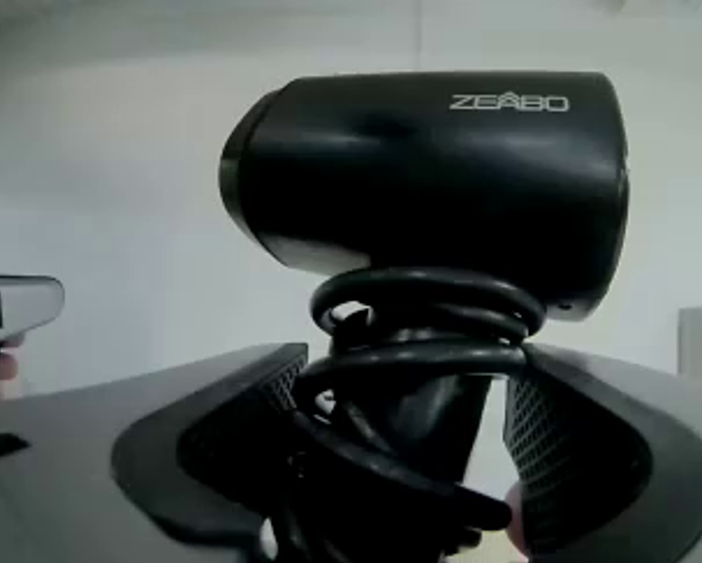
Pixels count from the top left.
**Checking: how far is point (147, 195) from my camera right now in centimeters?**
Around 133 centimetres

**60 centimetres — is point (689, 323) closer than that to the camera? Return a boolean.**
False

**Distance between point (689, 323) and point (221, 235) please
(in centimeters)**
Around 173 centimetres

